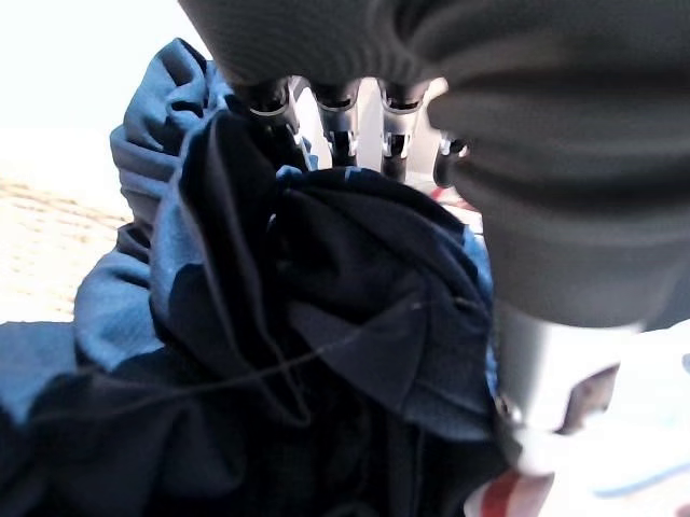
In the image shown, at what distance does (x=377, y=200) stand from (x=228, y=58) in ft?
0.201

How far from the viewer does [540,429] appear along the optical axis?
8.3 cm

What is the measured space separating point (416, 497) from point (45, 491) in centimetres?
10.1

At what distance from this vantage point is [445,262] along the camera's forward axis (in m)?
0.113

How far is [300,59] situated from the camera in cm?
7.4

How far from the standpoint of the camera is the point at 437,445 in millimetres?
104

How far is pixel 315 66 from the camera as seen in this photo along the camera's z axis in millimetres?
75

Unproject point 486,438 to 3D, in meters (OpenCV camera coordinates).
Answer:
(0.038, 0.046, 0.096)

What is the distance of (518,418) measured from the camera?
84 millimetres

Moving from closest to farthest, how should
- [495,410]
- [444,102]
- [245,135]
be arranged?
[444,102]
[495,410]
[245,135]

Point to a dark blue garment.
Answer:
[323,324]

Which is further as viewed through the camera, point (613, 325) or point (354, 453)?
point (354, 453)

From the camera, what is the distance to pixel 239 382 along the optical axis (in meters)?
0.106

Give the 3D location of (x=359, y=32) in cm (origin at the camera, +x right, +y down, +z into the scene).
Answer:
(0.1, -4.7, 6.4)

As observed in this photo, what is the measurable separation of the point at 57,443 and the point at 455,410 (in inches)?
4.33

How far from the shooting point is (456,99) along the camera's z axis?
0.187ft

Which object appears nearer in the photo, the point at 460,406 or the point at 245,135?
the point at 460,406

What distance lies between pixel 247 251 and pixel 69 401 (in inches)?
2.57
